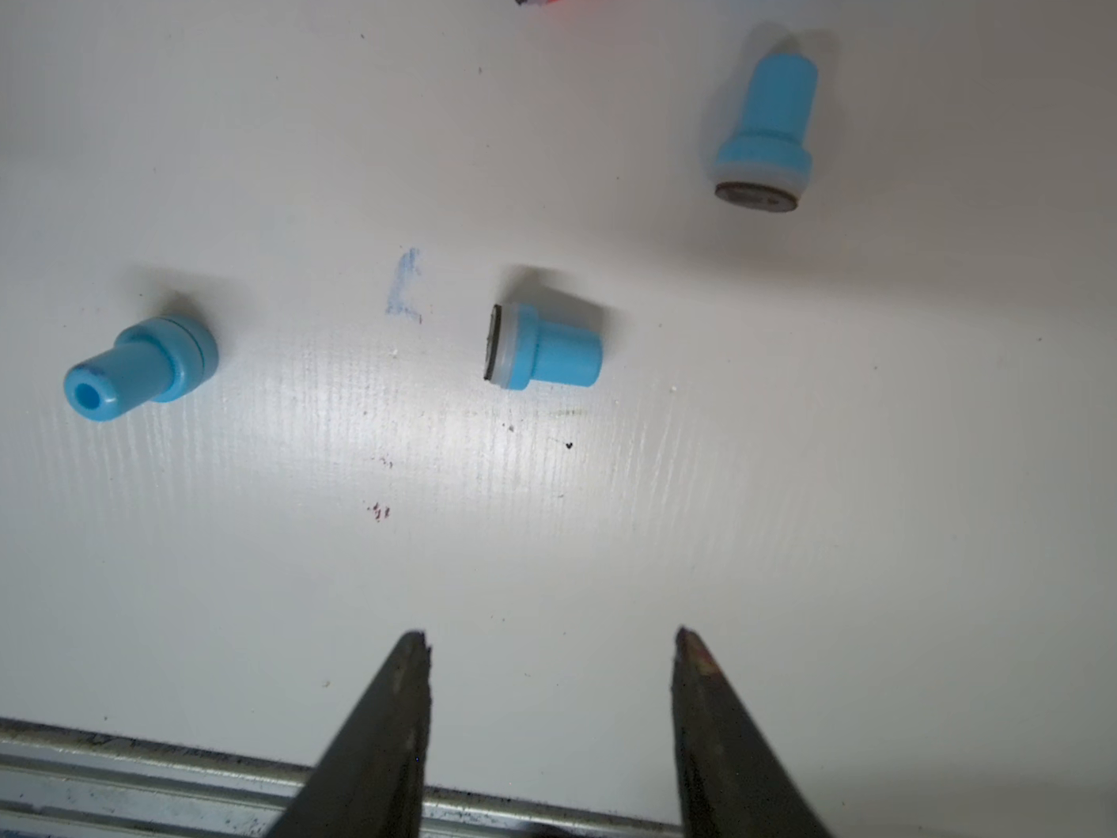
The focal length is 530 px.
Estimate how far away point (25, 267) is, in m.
0.182
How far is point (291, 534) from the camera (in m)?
0.210
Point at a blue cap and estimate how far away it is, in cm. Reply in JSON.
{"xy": [762, 169], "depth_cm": 14.2}
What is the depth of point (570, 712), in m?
0.233
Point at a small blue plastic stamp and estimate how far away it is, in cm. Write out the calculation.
Position in the image: (161, 361)
Edges: (124, 330), (153, 400)
Size in pixels = √((153 - 124)² + (400 - 330)²) = 76 px
Physical size ≈ 2.4 cm
Depth = focal length × physical size / size in pixels = 530 × 2.4 / 76 = 16.7 cm
